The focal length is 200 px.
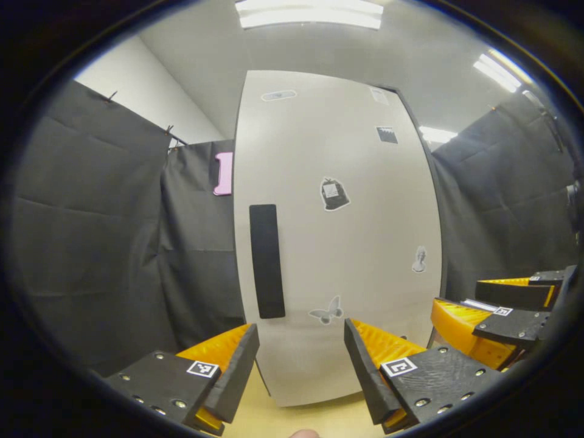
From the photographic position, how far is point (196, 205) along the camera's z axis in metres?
1.080

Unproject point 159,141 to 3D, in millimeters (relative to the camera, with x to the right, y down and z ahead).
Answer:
(-968, -648, 1074)

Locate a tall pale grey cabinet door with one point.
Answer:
(351, 244)

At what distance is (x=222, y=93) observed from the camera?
205.7 cm

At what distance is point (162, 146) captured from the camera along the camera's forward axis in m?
1.108

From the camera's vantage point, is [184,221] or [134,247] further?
[184,221]

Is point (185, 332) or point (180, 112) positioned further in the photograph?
point (180, 112)

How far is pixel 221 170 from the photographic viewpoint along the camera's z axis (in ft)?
3.953

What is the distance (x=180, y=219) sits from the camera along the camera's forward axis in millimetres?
1019

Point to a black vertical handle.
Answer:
(266, 261)

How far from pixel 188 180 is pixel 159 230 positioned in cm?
41.6

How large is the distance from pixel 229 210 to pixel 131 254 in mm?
653

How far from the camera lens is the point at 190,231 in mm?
1004

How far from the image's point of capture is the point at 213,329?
853 mm

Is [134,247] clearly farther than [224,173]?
No

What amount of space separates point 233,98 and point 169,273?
2.610m

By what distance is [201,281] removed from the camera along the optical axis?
0.915 metres

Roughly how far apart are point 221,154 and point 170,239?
73.8cm

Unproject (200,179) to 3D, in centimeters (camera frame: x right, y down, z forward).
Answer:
(-60.3, -29.5, 116.0)
